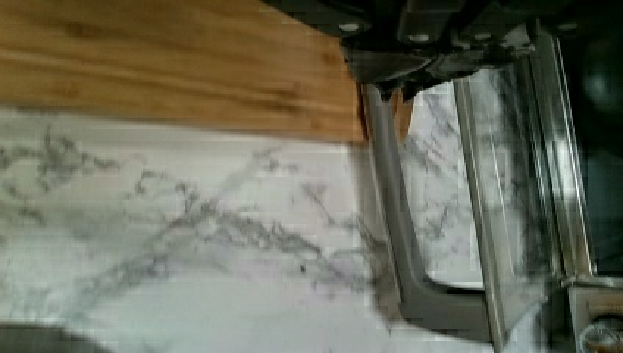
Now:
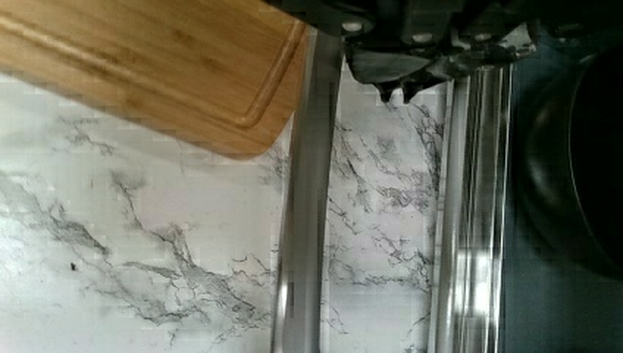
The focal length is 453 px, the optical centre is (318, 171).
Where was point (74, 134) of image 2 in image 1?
[268, 164]
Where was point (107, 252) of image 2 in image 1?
[320, 249]
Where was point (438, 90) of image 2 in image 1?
hidden
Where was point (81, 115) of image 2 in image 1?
[268, 146]
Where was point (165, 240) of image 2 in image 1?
[352, 227]
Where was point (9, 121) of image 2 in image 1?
[224, 168]
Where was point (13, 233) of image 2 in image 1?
[255, 257]
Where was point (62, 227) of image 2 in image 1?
[285, 241]
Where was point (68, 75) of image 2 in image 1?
[266, 118]
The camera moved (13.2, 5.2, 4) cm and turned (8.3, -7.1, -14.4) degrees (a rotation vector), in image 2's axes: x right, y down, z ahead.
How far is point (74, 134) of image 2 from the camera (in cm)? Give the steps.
In image 1: (268, 164)
Lens distortion: small
Corrected for the turn = (268, 164) rotated by (-8.3, 7.1, 14.4) degrees = (319, 224)
Disparity in x = 319 - 74 = 245 px
Pixels from centre = 319 - 318 = 1 px
Depth = (focal length * move right - pixels from centre * move ahead) / disparity = (453 * 13.2 - 1 * 4) / 245 = (5979.6 - 4) / 245 = 5975.6 / 245 = 24.4 cm
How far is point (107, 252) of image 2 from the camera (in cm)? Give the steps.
In image 1: (320, 249)
Lens distortion: small
Corrected for the turn = (320, 249) rotated by (-8.3, 7.1, 14.4) degrees = (348, 324)
Disparity in x = 348 - 107 = 241 px
Pixels from centre = 348 - 318 = 30 px
Depth = (focal length * move right - pixels from centre * move ahead) / disparity = (453 * 13.2 - 30 * 4) / 241 = (5979.6 - 120) / 241 = 5859.6 / 241 = 24.3 cm
